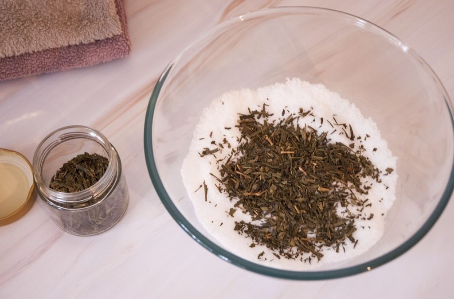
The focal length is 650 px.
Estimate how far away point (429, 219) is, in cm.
39.2
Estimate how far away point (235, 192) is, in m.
0.419
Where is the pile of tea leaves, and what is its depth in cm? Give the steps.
Position in the image: (294, 184)
Edges: (225, 139), (355, 226)
Size in the image = √((355 - 225)² + (226 - 139)²) = 156 px
Real size ≈ 10.1 cm
Distance = focal length · real size / size in the image = 650 · 10.1 / 156 = 42.1 cm
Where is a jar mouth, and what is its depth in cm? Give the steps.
Position in the image: (64, 137)
Edges: (37, 188), (107, 138)
Size in the image = √((107 - 37)² + (188 - 138)²) = 86 px
Real size ≈ 5.4 cm
Distance = focal length · real size / size in the image = 650 · 5.4 / 86 = 40.8 cm
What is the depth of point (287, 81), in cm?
45.9
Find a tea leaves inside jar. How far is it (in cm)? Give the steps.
Position in the image: (79, 172)
Edges: (50, 187), (107, 159)
Size in the image = √((107 - 50)² + (187 - 159)²) = 64 px
Real size ≈ 4.1 cm
Distance = focal length · real size / size in the image = 650 · 4.1 / 64 = 41.6 cm
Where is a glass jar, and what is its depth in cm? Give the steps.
Position in the image: (86, 201)
Edges: (58, 129), (102, 231)
Size in the image = √((102 - 58)² + (231 - 129)²) = 111 px
Real size ≈ 7.1 cm
Distance = focal length · real size / size in the image = 650 · 7.1 / 111 = 41.6 cm
